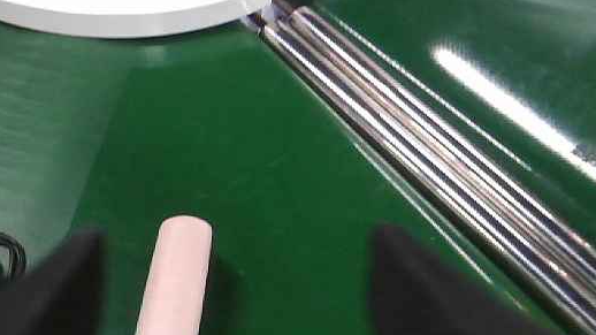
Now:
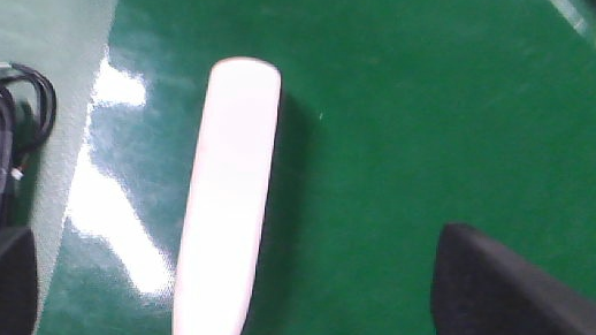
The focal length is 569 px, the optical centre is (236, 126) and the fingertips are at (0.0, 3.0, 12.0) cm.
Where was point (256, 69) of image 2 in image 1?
[195, 221]
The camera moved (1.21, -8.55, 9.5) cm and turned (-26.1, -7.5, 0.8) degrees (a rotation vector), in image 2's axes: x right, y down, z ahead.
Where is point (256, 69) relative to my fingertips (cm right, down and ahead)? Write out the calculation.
Match in image 1: (195, 221)
Lens distortion: small
Corrected for the turn = (195, 221) rotated by (26.1, 7.5, -0.8) degrees = (270, -44)
Shift in y = -44 - 69 = -113 px
Pixels from centre = -44 - 126 = -170 px
Depth = (focal length × move down - pixels from centre × move ahead) / shift = (569 × (-8.55) - (-170) × 9.5) / (-113) = (-4864.95 - (-1615)) / (-113) = -3249.95 / (-113) = 28.8 cm
Right of the camera = (x - centre x) × depth / focal length = (256 - 236) × 28.8 / 569 = 1.0 cm
Down from the camera = (y - centre y) × depth / focal length = (69 - 126) × 28.8 / 569 = -2.9 cm
From the fingertips = (right, down, depth) - fingertips = (1.0, -2.9, 28.8) - (0.0, 3.0, 12.0) = (1.0, -5.9, 16.8) cm
Between the fingers? no
